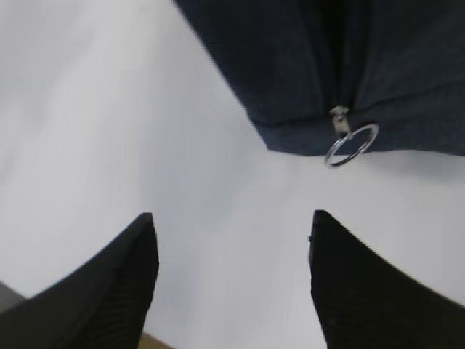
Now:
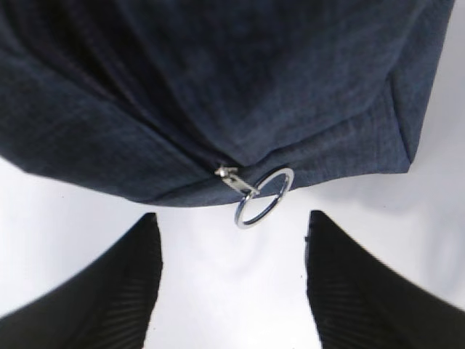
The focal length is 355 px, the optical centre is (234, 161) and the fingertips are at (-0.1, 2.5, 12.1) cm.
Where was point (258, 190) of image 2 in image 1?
[352, 136]
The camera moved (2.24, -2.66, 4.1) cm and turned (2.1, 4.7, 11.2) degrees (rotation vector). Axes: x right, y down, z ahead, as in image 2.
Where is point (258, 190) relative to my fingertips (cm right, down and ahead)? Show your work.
In image 1: (352, 136)
Lens distortion: small
With the camera's turn undone = (352, 136) rotated by (-2.1, -4.7, -11.2) degrees = (315, 130)
Shift in y = 130 - 190 = -60 px
Pixels from centre = 130 - 161 = -31 px
Depth = (focal length * move down - pixels from centre * move ahead) / shift = (355 * (-2.66) - (-31) * 4.1) / (-60) = (-944.3 - (-127.1)) / (-60) = -817.2 / (-60) = 13.6 cm
Right of the camera = (x - centre x) * depth / focal length = (258 - 234) * 13.6 / 355 = 0.9 cm
Down from the camera = (y - centre y) * depth / focal length = (190 - 161) * 13.6 / 355 = 1.1 cm
Offset = (right, down, depth) - fingertips = (0.9, 1.1, 13.6) - (-0.1, 2.5, 12.1) = (1.0, -1.4, 1.5) cm
Between the fingers? no
